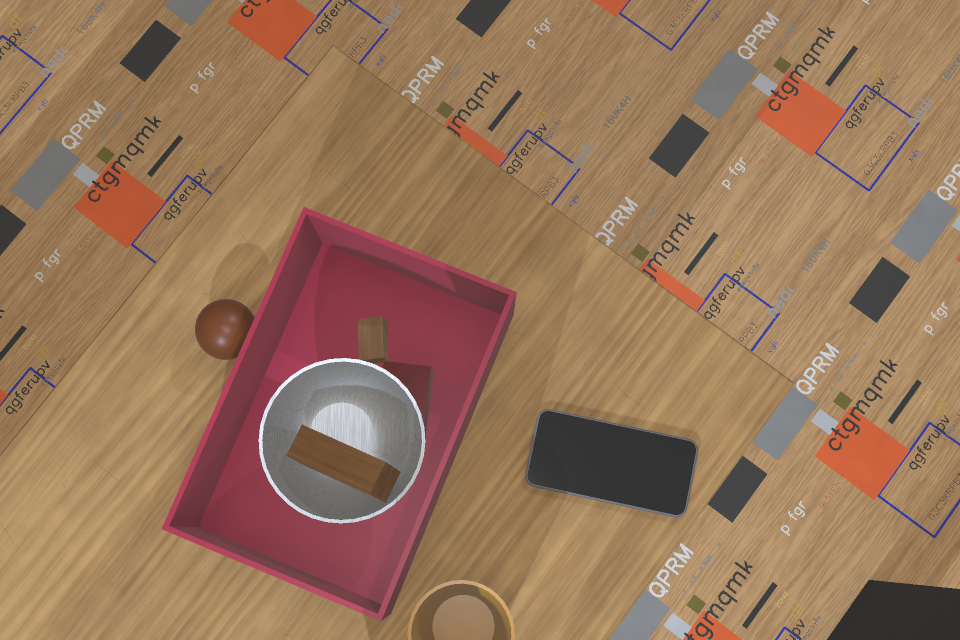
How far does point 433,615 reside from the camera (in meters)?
1.232

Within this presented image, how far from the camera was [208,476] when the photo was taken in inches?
47.64

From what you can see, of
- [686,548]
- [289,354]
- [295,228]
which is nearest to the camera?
[295,228]

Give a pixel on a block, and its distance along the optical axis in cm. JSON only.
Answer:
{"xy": [373, 340], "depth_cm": 122.3}

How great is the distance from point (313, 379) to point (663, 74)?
117.1cm

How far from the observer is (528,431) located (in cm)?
126.8

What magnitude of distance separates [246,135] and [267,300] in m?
1.049

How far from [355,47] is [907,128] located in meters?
0.892

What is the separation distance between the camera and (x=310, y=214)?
1.179 metres

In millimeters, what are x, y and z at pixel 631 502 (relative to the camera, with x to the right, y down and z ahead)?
(140, 168, 1249)

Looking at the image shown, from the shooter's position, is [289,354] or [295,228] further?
[289,354]

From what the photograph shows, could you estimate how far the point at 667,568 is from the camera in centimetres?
204.8

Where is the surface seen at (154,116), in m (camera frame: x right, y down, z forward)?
(-0.520, -0.325, 2.167)

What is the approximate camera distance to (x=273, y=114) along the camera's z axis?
2.166 metres

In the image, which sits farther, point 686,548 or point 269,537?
point 686,548

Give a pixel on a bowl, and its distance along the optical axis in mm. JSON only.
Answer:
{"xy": [350, 419], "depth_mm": 1210}

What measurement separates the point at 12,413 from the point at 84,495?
0.903m

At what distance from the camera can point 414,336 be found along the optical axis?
128.0cm

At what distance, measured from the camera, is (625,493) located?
1250 millimetres
